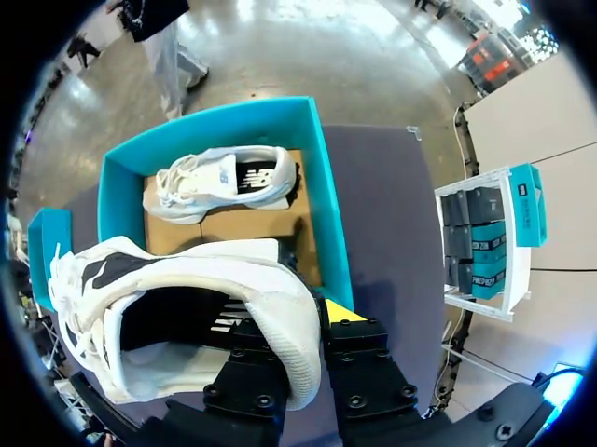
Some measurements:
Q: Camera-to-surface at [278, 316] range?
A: 7.2 cm
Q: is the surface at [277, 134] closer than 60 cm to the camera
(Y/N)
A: Y
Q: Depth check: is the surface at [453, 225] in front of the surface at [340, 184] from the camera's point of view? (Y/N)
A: N
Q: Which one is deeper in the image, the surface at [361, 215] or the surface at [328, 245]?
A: the surface at [361, 215]
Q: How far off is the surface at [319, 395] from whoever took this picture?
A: 34.0 cm
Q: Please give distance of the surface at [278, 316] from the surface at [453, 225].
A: 136.7 cm
